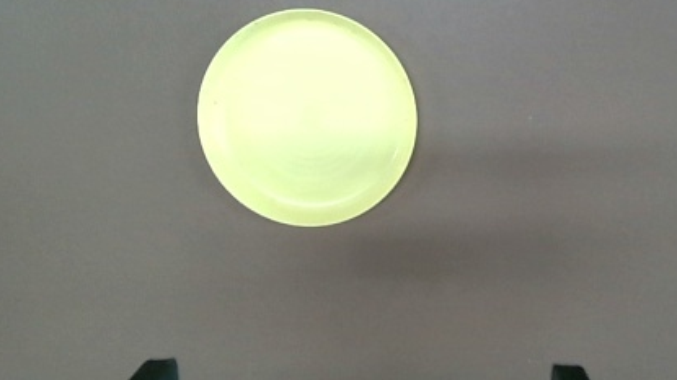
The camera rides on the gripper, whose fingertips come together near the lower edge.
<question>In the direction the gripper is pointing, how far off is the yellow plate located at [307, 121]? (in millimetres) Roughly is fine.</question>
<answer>394</answer>
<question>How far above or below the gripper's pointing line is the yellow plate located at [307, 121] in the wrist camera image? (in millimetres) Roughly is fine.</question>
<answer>37 up</answer>
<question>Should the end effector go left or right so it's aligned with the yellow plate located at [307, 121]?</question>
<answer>left</answer>
